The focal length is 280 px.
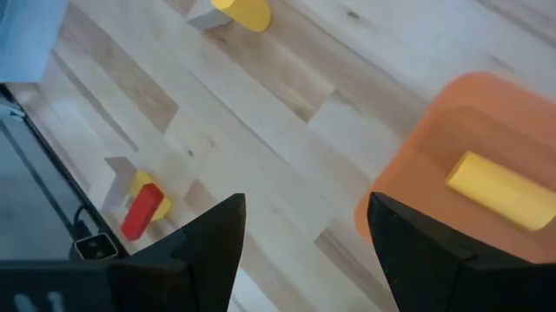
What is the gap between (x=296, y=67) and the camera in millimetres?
279

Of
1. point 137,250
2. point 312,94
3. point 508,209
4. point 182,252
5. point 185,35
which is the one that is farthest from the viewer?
point 137,250

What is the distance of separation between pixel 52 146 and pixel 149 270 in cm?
57.9

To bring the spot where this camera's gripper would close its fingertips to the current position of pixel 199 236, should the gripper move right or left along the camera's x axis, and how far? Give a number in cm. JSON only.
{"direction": "left", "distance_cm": 3.1}

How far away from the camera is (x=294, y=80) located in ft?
0.925

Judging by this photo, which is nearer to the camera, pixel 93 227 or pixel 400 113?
pixel 400 113

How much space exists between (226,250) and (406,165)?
0.205 metres

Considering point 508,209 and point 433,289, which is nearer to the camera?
point 433,289

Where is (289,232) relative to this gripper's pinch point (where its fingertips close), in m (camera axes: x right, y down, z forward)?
(-0.001, 0.061, 0.188)

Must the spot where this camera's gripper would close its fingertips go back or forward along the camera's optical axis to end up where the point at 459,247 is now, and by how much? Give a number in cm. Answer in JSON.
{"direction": "back", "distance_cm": 4.5}

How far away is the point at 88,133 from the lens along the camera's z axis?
0.437 meters

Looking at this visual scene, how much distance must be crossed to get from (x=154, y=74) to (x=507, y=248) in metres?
0.411

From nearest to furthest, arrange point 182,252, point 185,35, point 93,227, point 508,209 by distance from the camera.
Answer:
point 182,252
point 508,209
point 185,35
point 93,227

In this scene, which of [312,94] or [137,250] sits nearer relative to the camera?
[312,94]

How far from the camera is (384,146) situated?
0.820 ft

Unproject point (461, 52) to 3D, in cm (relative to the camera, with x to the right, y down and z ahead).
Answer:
(14.1, -8.3, 21.9)

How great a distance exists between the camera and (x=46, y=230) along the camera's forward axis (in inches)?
19.71

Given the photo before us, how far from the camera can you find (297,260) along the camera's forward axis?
0.296m

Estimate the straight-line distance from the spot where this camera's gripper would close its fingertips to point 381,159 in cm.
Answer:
16.4

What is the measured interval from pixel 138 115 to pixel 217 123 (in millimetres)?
135

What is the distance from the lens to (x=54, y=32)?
0.444m

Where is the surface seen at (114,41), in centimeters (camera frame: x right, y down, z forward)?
(-23.4, -16.4, 39.3)

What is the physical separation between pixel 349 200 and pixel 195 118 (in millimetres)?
203

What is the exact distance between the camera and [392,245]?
8.6cm

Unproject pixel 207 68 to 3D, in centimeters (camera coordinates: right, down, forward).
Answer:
(-8.6, -10.4, 32.7)

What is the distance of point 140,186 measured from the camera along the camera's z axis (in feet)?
1.194

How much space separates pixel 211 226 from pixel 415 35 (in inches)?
9.29
